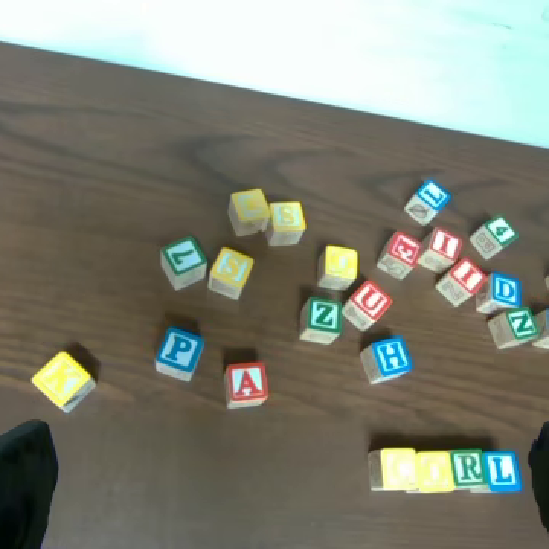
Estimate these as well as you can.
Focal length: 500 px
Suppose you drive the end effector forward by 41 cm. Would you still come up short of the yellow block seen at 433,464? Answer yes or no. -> No
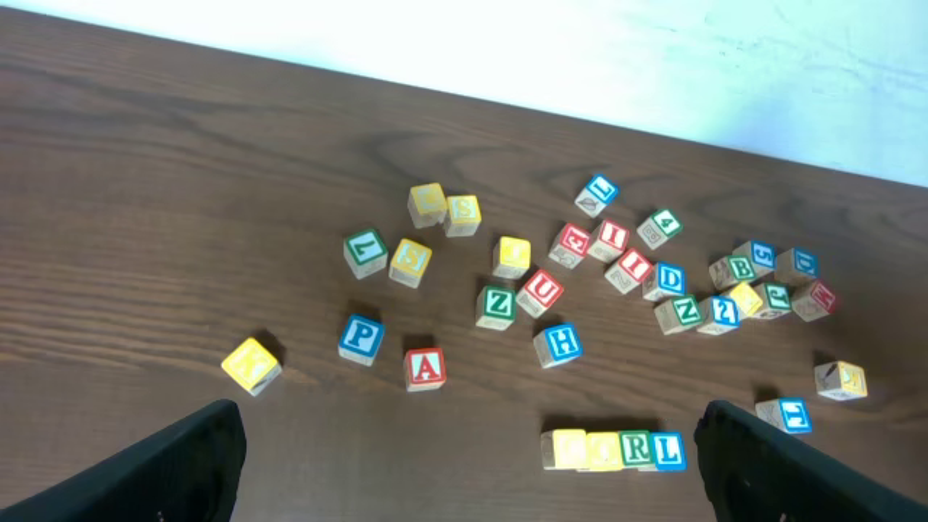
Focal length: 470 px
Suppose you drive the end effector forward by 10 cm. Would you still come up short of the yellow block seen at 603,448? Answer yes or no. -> Yes
